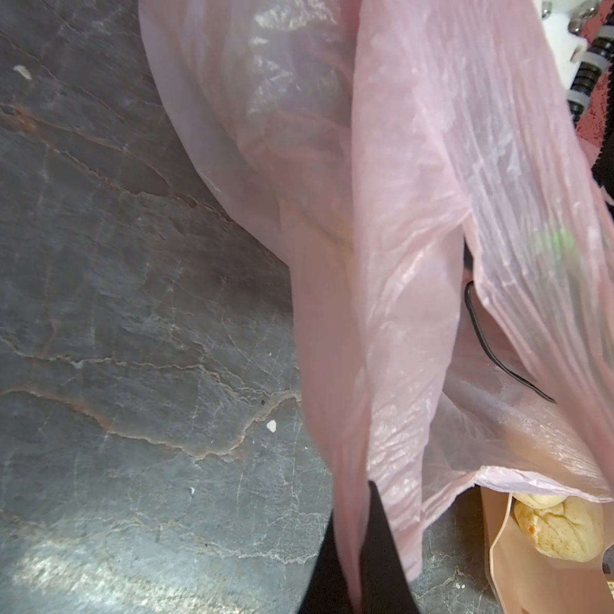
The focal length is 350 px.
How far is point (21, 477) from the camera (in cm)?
13.7
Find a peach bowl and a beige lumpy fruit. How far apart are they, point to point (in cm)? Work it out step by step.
Peach bowl: at (535, 579), depth ≈ 33.0 cm
Beige lumpy fruit: at (555, 526), depth ≈ 30.1 cm
Offset in the image plane ≈ 6.6 cm
Depth offset = 33.0 - 30.1 = 2.9 cm
Total distance = sqrt(offset in the image plane^2 + depth offset^2) = sqrt(6.6^2 + 2.9^2) = 7.2 cm
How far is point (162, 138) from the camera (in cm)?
17.6
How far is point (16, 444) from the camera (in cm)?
13.6
